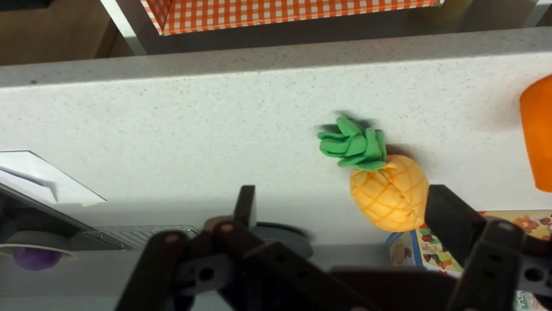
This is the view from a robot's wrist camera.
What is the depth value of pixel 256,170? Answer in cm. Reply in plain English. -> The estimated depth of pixel 256,170 from the camera is 40.5 centimetres.
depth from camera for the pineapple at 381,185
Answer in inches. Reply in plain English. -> From the lens, the pineapple at 381,185 is about 13.0 inches away.
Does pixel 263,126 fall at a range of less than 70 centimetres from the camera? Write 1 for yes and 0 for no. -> 1
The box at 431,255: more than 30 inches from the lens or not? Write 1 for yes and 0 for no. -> 0
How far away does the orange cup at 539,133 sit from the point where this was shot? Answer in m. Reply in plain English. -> Looking through the camera, the orange cup at 539,133 is about 0.253 metres away.
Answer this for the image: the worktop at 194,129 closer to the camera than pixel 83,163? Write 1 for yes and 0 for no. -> 1
